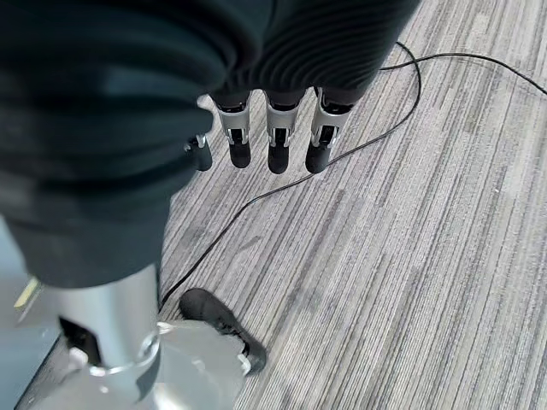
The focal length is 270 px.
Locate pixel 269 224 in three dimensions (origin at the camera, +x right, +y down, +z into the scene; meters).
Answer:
(0.017, 0.015, 0.526)

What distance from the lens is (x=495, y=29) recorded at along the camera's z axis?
0.60m

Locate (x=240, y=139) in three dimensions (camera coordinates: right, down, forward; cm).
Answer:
(-1.3, -4.9, 17.2)

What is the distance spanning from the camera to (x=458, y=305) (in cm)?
47.4

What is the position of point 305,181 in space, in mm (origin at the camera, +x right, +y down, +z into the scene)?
(90, -71, 545)

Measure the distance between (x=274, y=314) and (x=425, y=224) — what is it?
329 millimetres

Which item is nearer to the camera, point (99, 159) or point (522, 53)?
point (99, 159)

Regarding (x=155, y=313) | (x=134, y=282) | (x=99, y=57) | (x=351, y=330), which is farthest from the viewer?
(x=351, y=330)

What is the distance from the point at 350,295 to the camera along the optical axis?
48.7cm

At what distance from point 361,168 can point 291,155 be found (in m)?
0.14

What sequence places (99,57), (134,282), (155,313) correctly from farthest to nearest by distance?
(155,313) → (134,282) → (99,57)

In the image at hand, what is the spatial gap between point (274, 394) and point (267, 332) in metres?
0.10

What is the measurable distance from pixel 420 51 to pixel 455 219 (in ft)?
1.26

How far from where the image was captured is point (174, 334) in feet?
0.79

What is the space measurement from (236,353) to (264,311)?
0.364 feet

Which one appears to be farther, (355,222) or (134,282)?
(355,222)

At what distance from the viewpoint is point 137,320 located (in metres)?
0.09

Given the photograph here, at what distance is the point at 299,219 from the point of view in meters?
0.53

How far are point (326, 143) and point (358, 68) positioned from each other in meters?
0.08

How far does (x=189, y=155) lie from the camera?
7.5 cm

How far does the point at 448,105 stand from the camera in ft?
1.86

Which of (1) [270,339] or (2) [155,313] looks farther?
(1) [270,339]

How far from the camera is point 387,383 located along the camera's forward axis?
1.485 feet
